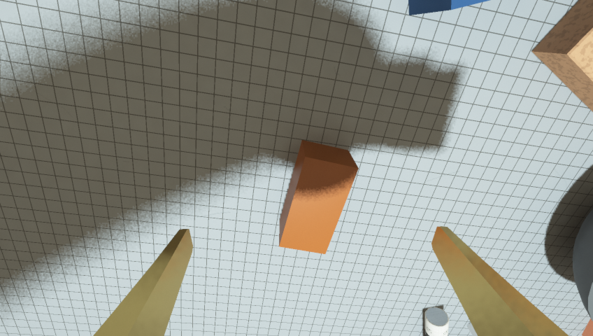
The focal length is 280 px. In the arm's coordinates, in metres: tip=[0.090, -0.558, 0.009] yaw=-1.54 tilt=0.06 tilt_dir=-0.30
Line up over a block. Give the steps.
Block: at (316, 197)
Where the gripper would land: (304, 177)
Error right in the image ~ 0.007 m
Error up in the image ~ -0.013 m
Image right, in the arm's axes = (cos(yaw), sin(yaw)) = (cos(-1.54), sin(-1.54)) = (0.031, -1.000)
Image up, in the arm's axes = (-sin(yaw), cos(yaw)) = (1.000, 0.031)
Move = error right * image right + error up * image up = 0.007 * (0.031, -1.000) + (-0.013) * (1.000, 0.031) = (-0.013, -0.007) m
New position = tip + move = (0.090, -0.558) + (-0.013, -0.007) = (0.077, -0.565) m
Distance to move = sqrt((-0.013)**2 + (-0.007)**2) = 0.015 m
Lined up before the move (within 0.02 m)? 0.015 < 0.02, so yes
